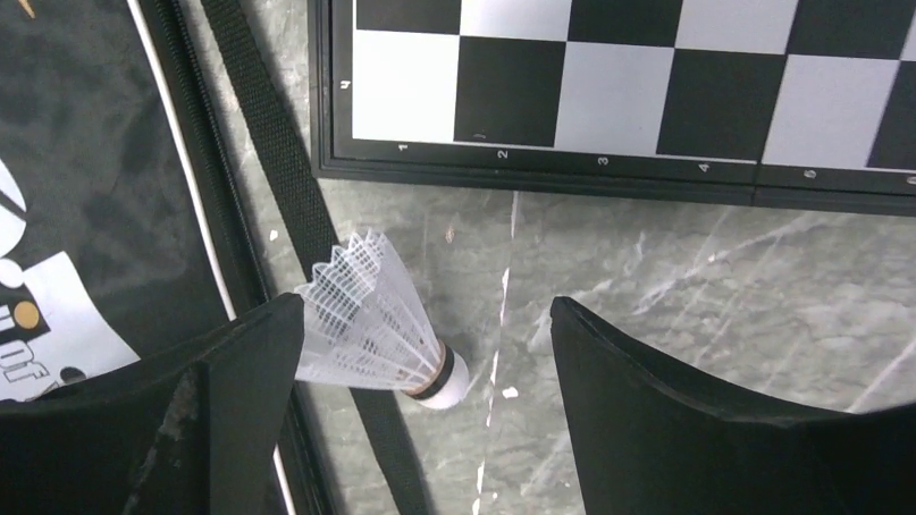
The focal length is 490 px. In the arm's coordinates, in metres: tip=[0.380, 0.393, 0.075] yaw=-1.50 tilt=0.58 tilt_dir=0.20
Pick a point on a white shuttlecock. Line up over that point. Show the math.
White shuttlecock: at (372, 347)
Going straight down, the gripper lands at: (443, 243)
Offset right in the picture ≈ -0.021 m
Offset up in the picture ≈ -0.027 m
Picture right, in the arm's axes = (cos(yaw), sin(yaw)) = (cos(-1.50), sin(-1.50)) = (0.071, -0.997)
Picture up, in the arm's axes = (-sin(yaw), cos(yaw)) = (0.997, 0.071)
Move = offset right * picture right + offset up * picture up = -0.021 * (0.071, -0.997) + (-0.027) * (0.997, 0.071) = (-0.028, 0.019) m
Goal = tip + move = (0.380, 0.393) + (-0.028, 0.019) = (0.352, 0.412) m
Length of the move = sqrt((-0.028)^2 + 0.019^2) = 0.034 m
Lined up to begin with (within 0.02 m)? 0.034 >= 0.02, so no
